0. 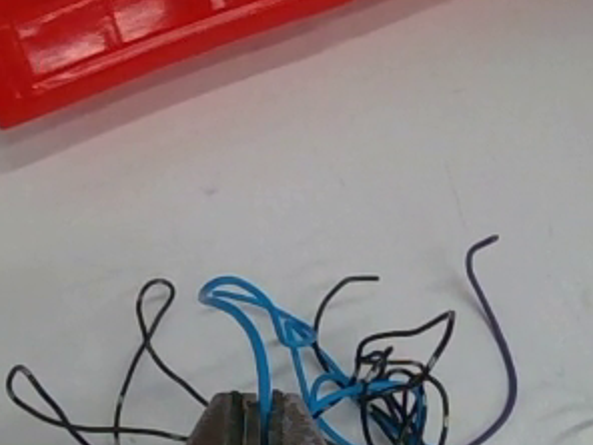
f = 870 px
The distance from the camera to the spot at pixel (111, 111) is 0.293 m.
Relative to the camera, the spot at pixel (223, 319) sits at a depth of 0.259 m.
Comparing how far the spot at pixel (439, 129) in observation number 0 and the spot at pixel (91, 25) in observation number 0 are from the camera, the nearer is the spot at pixel (91, 25) in observation number 0.
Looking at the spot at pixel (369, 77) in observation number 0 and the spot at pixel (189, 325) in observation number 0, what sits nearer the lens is the spot at pixel (189, 325) in observation number 0.
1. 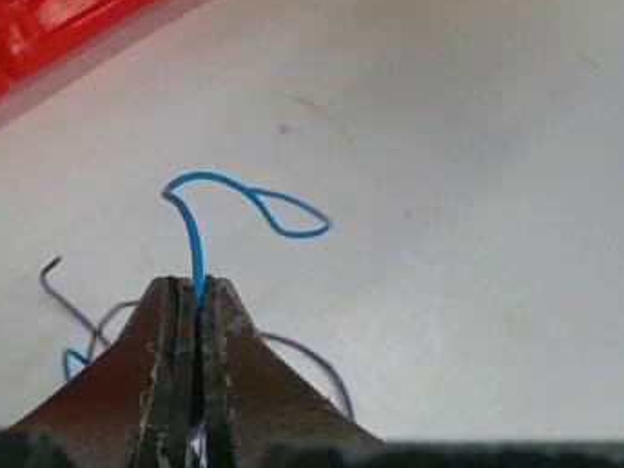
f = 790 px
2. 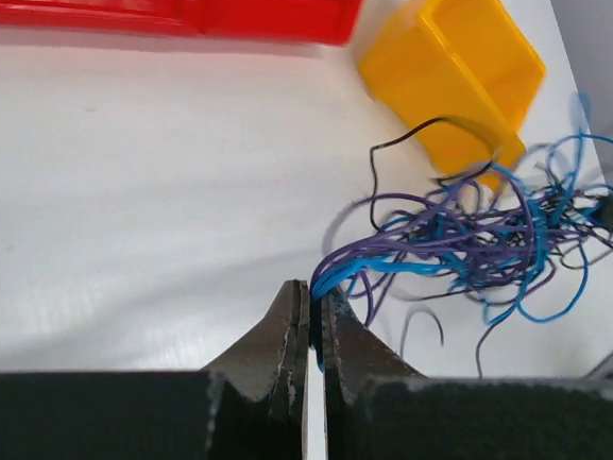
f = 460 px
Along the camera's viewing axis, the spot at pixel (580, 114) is 0.614 m out.
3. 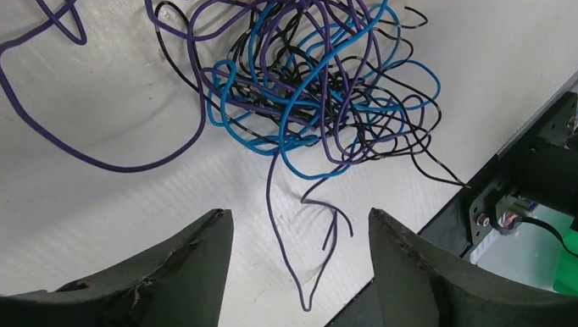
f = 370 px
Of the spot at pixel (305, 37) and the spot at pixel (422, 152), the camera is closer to the spot at pixel (305, 37).
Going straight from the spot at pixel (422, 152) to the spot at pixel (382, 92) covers 0.071 m.
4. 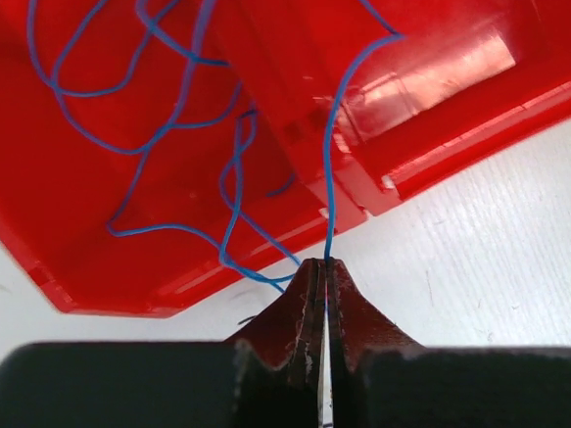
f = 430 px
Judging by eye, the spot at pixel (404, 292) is 0.240 m from the camera.
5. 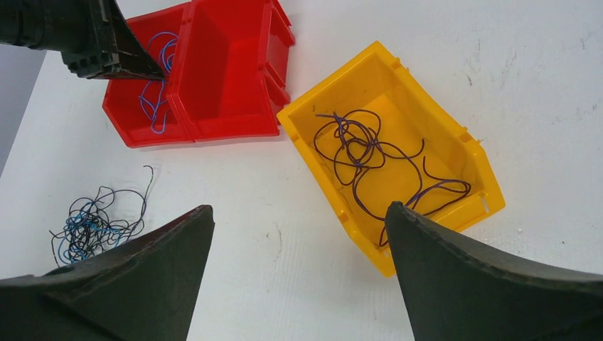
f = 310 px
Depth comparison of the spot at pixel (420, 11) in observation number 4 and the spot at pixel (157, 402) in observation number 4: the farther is the spot at pixel (420, 11) in observation number 4.
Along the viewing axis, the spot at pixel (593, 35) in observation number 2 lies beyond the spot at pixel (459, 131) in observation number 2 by 0.242 m.
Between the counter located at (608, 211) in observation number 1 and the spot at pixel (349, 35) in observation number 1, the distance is 0.129 m.
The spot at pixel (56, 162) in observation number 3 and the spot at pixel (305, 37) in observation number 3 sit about 0.126 m from each other.
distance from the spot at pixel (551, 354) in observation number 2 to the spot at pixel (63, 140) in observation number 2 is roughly 0.455 m
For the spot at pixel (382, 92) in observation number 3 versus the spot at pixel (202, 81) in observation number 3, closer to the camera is the spot at pixel (202, 81) in observation number 3.
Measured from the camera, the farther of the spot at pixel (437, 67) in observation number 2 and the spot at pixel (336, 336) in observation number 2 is the spot at pixel (437, 67) in observation number 2.
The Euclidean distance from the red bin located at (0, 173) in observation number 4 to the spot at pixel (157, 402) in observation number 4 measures 0.171 m.
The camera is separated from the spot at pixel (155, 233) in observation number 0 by 0.272 m.
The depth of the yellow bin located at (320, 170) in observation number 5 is 0.270 m.
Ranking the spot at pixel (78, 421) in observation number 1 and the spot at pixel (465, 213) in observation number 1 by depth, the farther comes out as the spot at pixel (465, 213) in observation number 1.
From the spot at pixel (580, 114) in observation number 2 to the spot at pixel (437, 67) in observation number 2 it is 0.395 m.
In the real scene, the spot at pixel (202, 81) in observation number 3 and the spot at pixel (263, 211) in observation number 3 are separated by 0.085 m, point to point.
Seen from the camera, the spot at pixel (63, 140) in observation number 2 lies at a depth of 0.234 m.
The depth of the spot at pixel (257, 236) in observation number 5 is 0.361 m.
